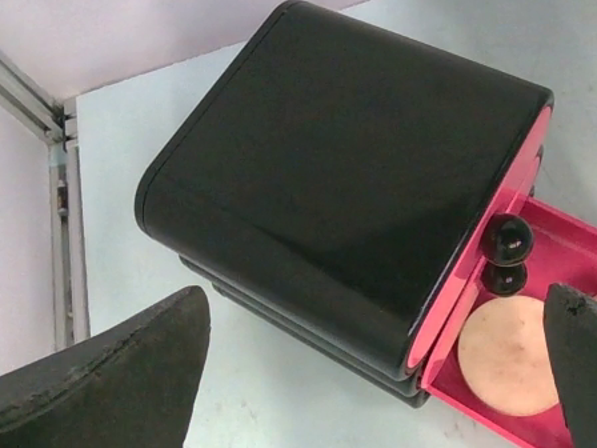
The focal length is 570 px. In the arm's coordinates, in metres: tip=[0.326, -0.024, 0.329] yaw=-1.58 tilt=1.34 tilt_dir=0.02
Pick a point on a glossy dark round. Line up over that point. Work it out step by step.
Glossy dark round: pixel (509, 239)
Spot straight below the gripper: (443, 435)
Error right in the picture ≈ 0.051 m
Error up in the picture ≈ 0.085 m
Picture right, in the arm's axes = (cos(yaw), sin(yaw)) = (cos(-1.58), sin(-1.58)) = (-0.009, -1.000)
Picture up, in the arm's axes = (-sin(yaw), cos(yaw)) = (1.000, -0.009)
Move = error right * picture right + error up * picture up = 0.051 * (-0.009, -1.000) + 0.085 * (1.000, -0.009) = (0.085, -0.052) m
New position = tip + move = (0.326, -0.024) + (0.085, -0.052) = (0.411, -0.076) m
Distance to move = sqrt(0.085^2 + (-0.052)^2) = 0.100 m
Lined up before moving (within 0.02 m)? 0.100 >= 0.02, so no
